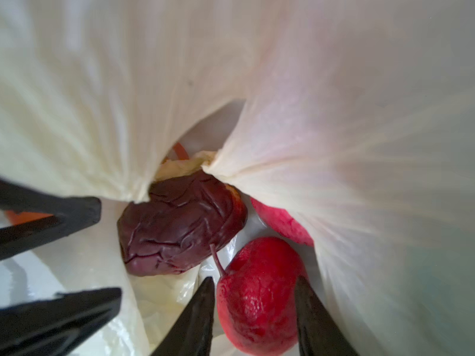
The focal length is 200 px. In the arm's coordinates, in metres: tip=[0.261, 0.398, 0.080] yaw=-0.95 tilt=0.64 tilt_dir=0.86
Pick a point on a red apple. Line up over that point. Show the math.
Red apple: at (259, 301)
Where the gripper would land: (262, 274)
Error right in the picture ≈ -0.001 m
Error up in the picture ≈ -0.013 m
Picture right, in the arm's axes = (cos(yaw), sin(yaw)) = (cos(-0.95), sin(-0.95)) = (0.582, -0.813)
Picture up, in the arm's axes = (-sin(yaw), cos(yaw)) = (0.813, 0.582)
Move = error right · picture right + error up · picture up = -0.001 · (0.582, -0.813) + (-0.013) · (0.813, 0.582) = (-0.011, -0.007) m
Target = tip + move = (0.261, 0.398) + (-0.011, -0.007) = (0.250, 0.391) m
Length of the move = √((-0.011)² + (-0.007)²) = 0.013 m
Lined up before moving (within 0.02 m)? 0.013 < 0.02, so yes
